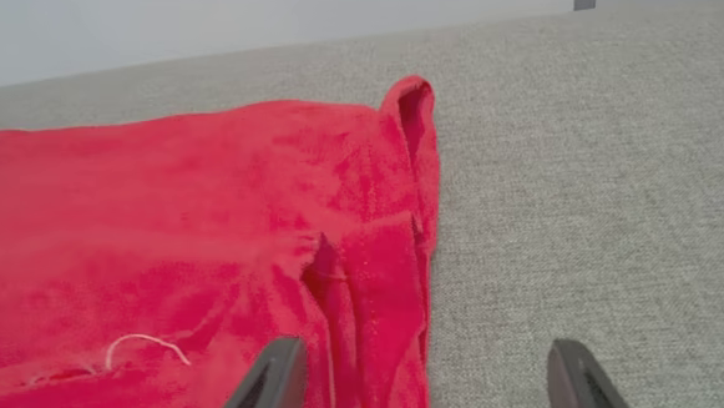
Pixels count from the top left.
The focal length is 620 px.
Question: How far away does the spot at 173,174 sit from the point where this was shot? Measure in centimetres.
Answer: Maybe 21.2 centimetres.

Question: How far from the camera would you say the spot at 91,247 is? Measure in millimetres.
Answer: Roughly 174 millimetres from the viewpoint.

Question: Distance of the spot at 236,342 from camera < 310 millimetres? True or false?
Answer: True.

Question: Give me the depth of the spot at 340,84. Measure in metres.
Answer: Somewhere near 0.276 metres.

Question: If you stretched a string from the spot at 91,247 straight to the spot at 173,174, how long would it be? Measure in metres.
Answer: Close to 0.045 metres.

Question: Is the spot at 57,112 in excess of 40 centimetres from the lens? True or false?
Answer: False.

